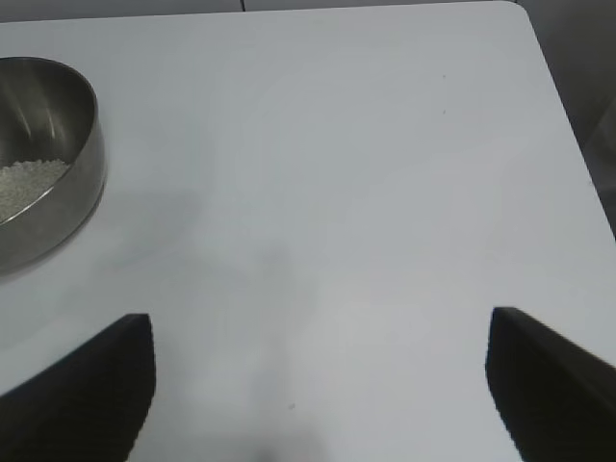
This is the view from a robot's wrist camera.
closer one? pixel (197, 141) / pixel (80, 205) pixel (80, 205)
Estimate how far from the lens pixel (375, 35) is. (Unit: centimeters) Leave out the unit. 56.9
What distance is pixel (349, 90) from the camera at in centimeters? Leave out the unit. 50.8
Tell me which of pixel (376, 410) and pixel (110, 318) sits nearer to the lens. pixel (376, 410)
